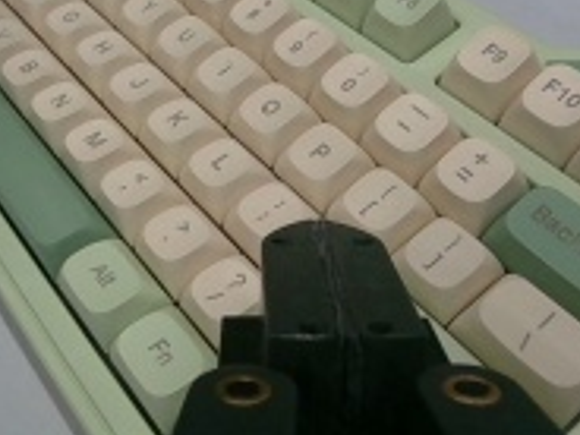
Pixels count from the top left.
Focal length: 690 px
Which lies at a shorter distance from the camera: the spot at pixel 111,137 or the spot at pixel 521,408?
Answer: spot at pixel 521,408
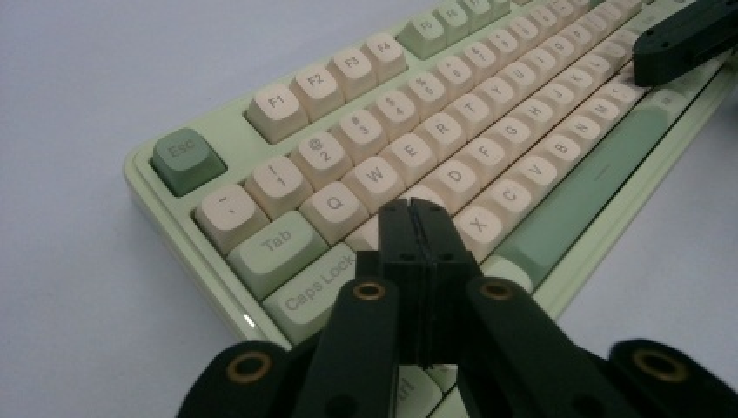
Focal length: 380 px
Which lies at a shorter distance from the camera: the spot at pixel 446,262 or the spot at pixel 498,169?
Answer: spot at pixel 446,262
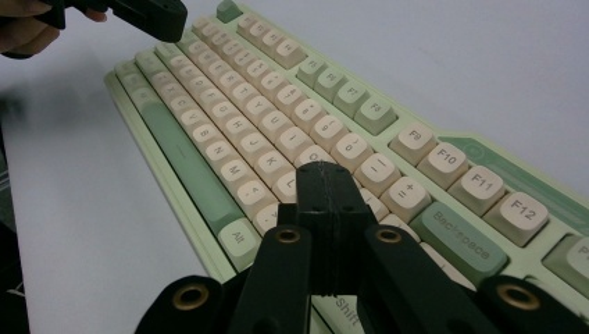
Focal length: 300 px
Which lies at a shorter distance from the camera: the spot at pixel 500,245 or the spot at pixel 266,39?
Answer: spot at pixel 500,245
